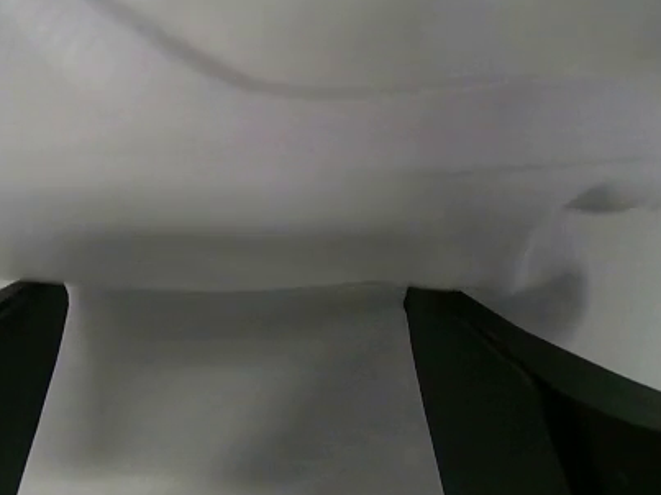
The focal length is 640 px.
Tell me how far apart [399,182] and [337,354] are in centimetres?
4.6

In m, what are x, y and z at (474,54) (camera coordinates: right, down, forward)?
(0.029, -0.039, 0.133)

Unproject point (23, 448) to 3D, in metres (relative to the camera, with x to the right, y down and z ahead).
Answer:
(-0.060, 0.040, 0.122)

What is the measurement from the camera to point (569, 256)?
0.150m

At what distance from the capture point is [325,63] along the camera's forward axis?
13.4 centimetres

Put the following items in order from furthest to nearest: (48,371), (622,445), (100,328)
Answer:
1. (100,328)
2. (48,371)
3. (622,445)

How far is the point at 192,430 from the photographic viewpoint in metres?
0.170

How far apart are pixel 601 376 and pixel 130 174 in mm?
103

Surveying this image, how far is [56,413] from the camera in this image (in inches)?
6.64

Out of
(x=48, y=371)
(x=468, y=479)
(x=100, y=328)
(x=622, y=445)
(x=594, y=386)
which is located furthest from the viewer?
(x=100, y=328)

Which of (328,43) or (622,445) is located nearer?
(622,445)

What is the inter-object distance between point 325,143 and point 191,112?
3.0 cm

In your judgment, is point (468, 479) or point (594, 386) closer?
point (594, 386)

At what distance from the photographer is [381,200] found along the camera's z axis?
0.475 ft

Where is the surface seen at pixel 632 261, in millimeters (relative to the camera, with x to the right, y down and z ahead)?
(67, 3, 150)

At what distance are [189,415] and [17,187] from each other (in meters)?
0.073

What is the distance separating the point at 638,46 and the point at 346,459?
11.8 centimetres

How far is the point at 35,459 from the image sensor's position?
17.5 cm

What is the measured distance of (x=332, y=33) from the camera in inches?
5.17

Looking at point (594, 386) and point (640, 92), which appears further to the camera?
point (640, 92)

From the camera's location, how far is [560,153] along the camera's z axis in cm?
14.1

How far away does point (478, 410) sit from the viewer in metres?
0.109
